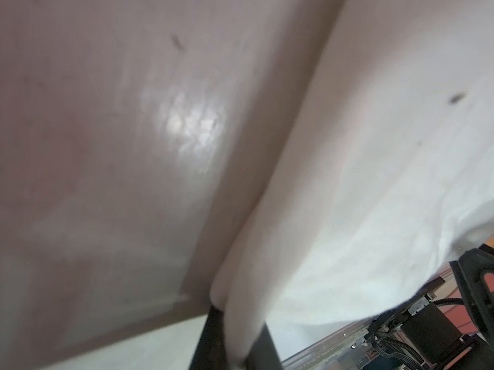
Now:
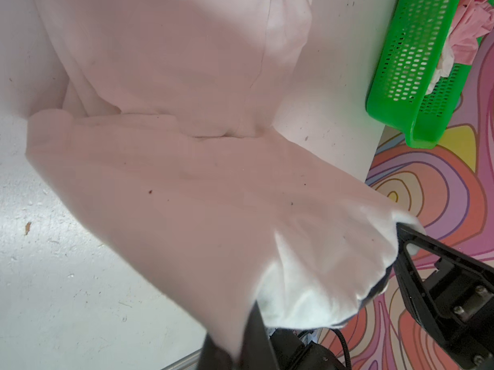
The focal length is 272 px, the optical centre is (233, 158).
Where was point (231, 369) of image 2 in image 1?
on the gripper
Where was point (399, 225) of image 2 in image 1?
moved
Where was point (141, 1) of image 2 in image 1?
out of view
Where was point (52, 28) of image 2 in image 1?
out of view
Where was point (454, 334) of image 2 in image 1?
moved
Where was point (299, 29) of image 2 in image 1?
out of view
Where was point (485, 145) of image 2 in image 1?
out of view
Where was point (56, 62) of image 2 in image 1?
out of view
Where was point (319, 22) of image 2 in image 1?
out of view
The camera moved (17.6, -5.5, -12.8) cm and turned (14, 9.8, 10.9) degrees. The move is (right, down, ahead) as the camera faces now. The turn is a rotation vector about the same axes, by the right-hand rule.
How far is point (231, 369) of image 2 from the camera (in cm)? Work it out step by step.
Match in image 1: it moves with the camera, so can't triangulate
Estimated depth ≈ 6.7 cm
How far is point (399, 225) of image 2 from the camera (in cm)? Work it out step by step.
Match in image 1: it moved, so can't triangulate
Estimated depth ≈ 22.1 cm
